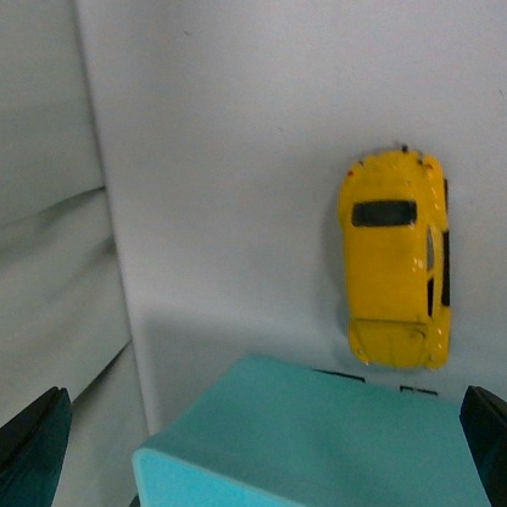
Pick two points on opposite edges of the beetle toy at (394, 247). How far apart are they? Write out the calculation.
True size ≈ 10.3 cm
Edges: (390, 149), (400, 367)
Size in pixels = sqrt((400 - 390)^2 + (367 - 149)^2) = 218 px
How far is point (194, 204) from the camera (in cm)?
29.3
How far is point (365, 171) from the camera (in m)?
0.215
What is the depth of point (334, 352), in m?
0.288
